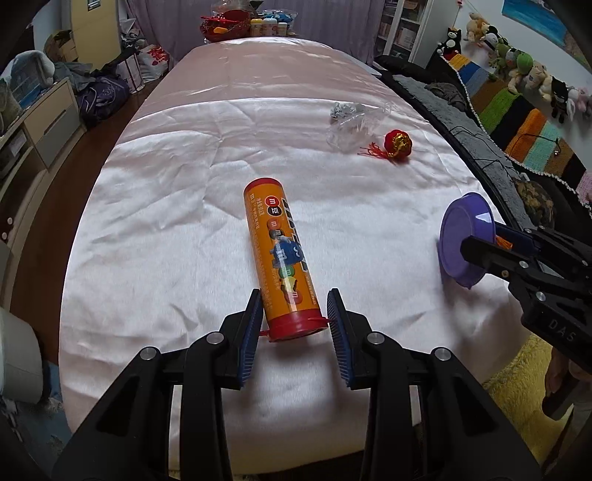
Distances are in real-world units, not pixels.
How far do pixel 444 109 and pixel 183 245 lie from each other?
140.9 cm

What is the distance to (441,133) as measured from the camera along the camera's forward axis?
867mm

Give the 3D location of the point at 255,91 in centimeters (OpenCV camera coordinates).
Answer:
(-6.7, -23.7, 31.1)

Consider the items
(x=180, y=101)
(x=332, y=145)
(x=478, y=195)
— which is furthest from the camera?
(x=180, y=101)

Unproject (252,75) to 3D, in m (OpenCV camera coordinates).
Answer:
(-0.086, -0.321, 0.361)

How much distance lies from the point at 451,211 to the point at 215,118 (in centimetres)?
28.7

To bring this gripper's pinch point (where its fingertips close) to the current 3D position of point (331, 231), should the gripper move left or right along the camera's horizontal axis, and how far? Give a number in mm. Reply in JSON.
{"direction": "right", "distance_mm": 29}

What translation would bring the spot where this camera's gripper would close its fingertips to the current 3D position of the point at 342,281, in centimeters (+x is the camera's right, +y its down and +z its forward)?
(3.3, -0.4, 3.0)

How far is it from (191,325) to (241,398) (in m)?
0.06

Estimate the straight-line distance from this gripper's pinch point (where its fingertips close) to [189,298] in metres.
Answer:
0.07

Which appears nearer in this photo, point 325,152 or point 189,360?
point 189,360

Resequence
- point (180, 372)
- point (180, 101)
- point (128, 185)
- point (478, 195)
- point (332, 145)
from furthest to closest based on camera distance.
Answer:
point (180, 101) > point (332, 145) > point (128, 185) > point (478, 195) > point (180, 372)

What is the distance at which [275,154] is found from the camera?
0.23 metres

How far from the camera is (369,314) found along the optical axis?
0.15 meters

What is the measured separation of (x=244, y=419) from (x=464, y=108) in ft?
5.63

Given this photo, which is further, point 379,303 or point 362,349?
point 379,303

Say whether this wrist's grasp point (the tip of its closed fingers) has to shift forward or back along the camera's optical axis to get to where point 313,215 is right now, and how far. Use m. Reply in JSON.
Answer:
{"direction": "forward", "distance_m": 0.059}

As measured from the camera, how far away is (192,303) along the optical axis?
139mm

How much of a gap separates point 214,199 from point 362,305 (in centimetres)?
14.6

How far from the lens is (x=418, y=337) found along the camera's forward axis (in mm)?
140

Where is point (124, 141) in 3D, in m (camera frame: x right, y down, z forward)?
(-0.236, -0.132, 0.224)

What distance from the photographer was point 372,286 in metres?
0.16

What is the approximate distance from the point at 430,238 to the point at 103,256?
299 millimetres

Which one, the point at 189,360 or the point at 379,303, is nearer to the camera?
the point at 189,360

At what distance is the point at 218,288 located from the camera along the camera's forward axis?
14.8 cm

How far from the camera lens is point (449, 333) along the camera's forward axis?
0.14 meters

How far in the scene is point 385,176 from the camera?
9.05 inches
